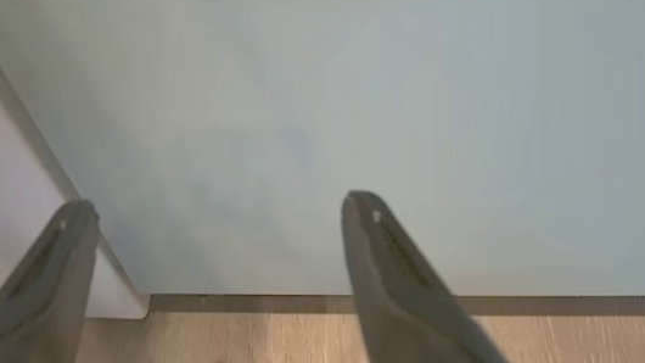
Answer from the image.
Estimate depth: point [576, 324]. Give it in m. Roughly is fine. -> 0.48 m.
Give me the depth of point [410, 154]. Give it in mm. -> 272 mm.
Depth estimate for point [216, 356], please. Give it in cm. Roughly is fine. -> 46 cm.
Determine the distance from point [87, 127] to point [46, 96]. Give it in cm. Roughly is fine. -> 2 cm.
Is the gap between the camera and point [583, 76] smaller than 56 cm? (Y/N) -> Y.
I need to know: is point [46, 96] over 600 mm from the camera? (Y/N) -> N.
